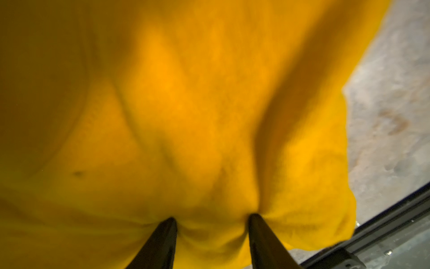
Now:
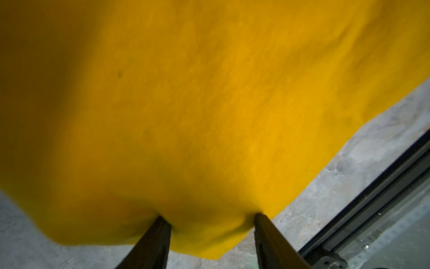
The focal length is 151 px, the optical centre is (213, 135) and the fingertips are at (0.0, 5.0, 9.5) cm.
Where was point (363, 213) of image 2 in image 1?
[397, 219]
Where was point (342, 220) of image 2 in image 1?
[375, 225]
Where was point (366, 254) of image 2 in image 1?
[384, 259]
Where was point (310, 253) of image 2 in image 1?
[331, 254]
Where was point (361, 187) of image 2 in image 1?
[408, 191]
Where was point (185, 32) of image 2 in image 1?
out of view
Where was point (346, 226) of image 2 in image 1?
[375, 231]
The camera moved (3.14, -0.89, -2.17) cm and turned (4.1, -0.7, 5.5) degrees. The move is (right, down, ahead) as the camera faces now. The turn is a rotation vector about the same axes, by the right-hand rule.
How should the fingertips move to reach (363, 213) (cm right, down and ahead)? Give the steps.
Same point in image 1: (397, 219)
Lens distortion: small
Corrected for the turn = (397, 219) rotated by (-4.1, 0.7, -5.5) degrees = (417, 216)
Parallax in x = 417 - 363 = 54 px
Pixels from centre = 417 - 213 = 204 px
Depth = (focal length * move right - pixels from centre * move ahead) / parallax = (151 * 3.14 - 204 * (-2.17)) / 54 = (474.14 - (-442.68)) / 54 = 916.82 / 54 = 17.0 cm
Right of the camera ≈ 17.1 cm
Down from the camera ≈ 8.3 cm
Offset = (right, down, depth) - fingertips = (17.1, 8.3, 17.0) - (0.0, 5.0, 9.5) = (17.1, 3.3, 7.5) cm
Is that point where the fingertips would close? no
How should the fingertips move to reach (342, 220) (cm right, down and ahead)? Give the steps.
Same point in image 1: (375, 225)
Lens distortion: small
Corrected for the turn = (375, 225) rotated by (-4.1, 0.7, -5.5) degrees = (395, 224)
Parallax in x = 395 - 342 = 53 px
Pixels from centre = 395 - 213 = 182 px
Depth = (focal length * move right - pixels from centre * move ahead) / parallax = (151 * 3.14 - 182 * (-2.17)) / 53 = (474.14 - (-394.94)) / 53 = 869.08 / 53 = 16.4 cm
Right of the camera ≈ 14.2 cm
Down from the camera ≈ 8.7 cm
Offset = (right, down, depth) - fingertips = (14.2, 8.7, 16.4) - (0.0, 5.0, 9.5) = (14.2, 3.7, 6.9) cm
Is that point where the fingertips would close? no
